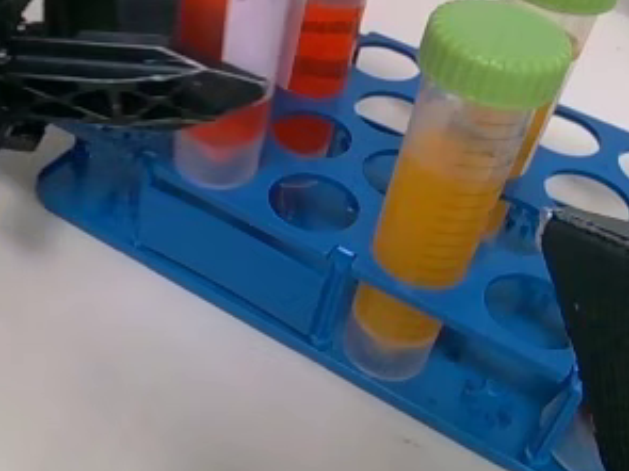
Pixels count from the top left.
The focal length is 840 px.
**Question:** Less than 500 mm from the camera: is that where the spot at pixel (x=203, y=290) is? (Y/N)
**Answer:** Y.

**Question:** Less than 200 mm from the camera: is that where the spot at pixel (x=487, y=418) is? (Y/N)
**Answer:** N.

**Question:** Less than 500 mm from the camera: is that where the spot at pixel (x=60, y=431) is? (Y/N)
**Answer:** Y.

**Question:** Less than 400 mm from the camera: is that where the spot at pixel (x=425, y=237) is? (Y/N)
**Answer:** Y.

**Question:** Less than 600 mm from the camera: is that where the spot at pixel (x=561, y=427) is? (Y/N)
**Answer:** Y.

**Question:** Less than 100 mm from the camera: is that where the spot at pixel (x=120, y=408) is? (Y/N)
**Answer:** N.

